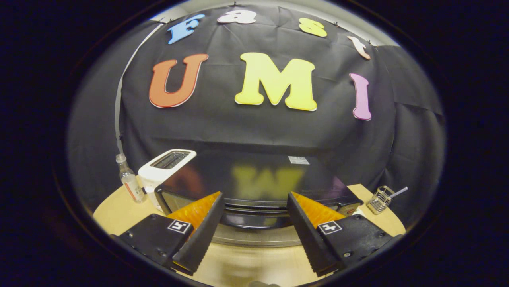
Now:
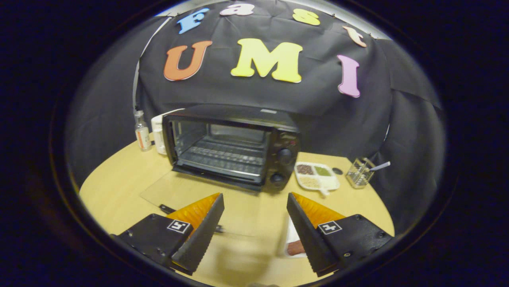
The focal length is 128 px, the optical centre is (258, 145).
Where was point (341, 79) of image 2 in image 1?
[355, 102]
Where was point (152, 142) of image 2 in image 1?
[144, 190]
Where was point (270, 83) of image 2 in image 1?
[282, 112]
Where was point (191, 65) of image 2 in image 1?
[182, 86]
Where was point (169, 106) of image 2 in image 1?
[159, 142]
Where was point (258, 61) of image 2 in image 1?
[267, 83]
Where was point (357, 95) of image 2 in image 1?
[369, 117]
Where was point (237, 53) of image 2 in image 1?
[240, 72]
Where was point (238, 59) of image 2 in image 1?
[243, 80]
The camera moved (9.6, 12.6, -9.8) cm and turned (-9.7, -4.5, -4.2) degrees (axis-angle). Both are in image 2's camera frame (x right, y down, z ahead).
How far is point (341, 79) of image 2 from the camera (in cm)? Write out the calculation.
Match in image 1: (355, 102)
Lens distortion: too large to triangulate
Estimated depth ≈ 48.8 cm
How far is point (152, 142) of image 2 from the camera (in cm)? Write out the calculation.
Match in image 1: (144, 190)
Lens distortion: too large to triangulate
Estimated depth ≈ 47.2 cm
